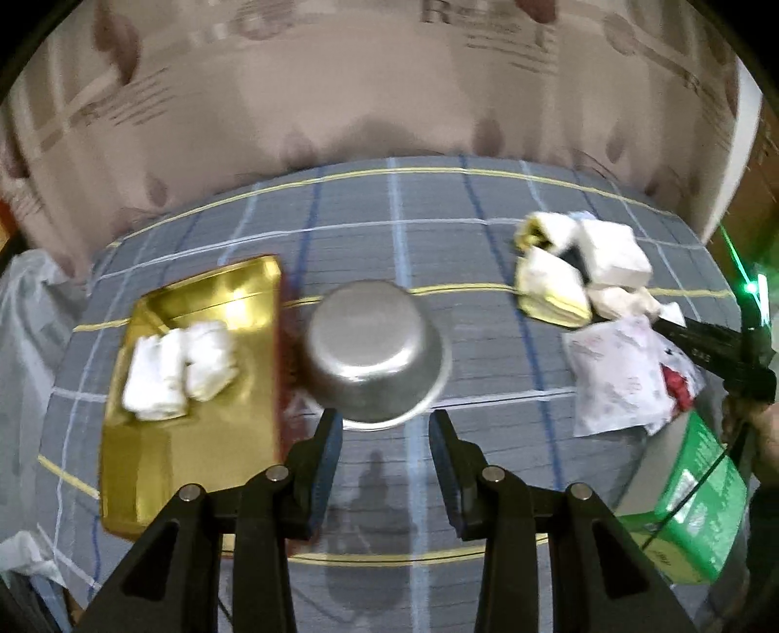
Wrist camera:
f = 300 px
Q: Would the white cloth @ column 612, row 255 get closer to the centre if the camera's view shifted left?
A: No.
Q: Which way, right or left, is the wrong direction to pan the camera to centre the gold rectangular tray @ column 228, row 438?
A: Right.
